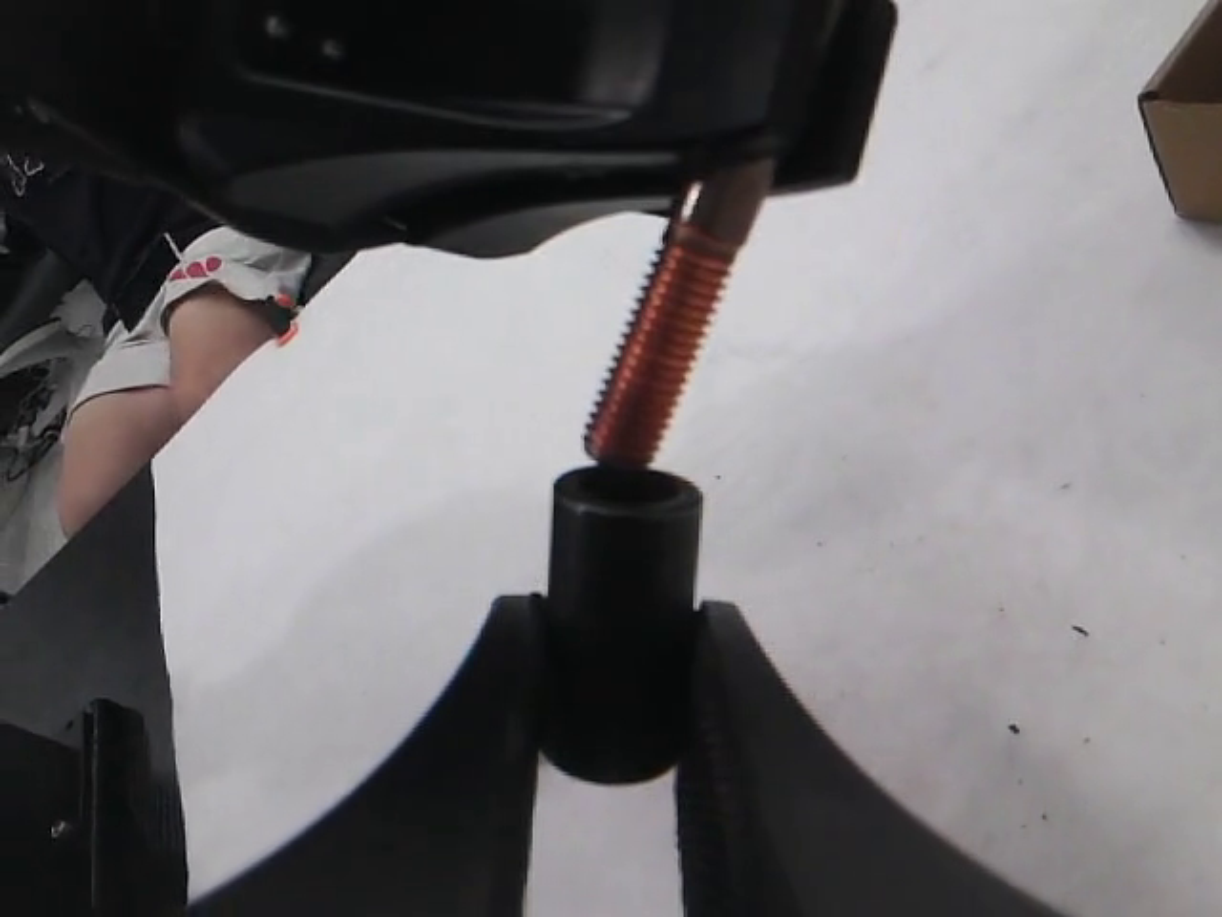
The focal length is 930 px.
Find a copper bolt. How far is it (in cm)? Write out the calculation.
Position in the image: (715, 214)
Edge pixels: (610, 462), (736, 167)
Size in the image = √((736 − 610)² + (462 − 167)²) = 321 px
True size ≈ 3.6 cm
Distance = focal length × true size ÷ size in the image = 930 × 3.6 ÷ 321 = 10.4 cm
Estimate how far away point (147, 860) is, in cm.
40.4
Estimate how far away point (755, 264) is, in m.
0.388
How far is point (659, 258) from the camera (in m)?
0.104
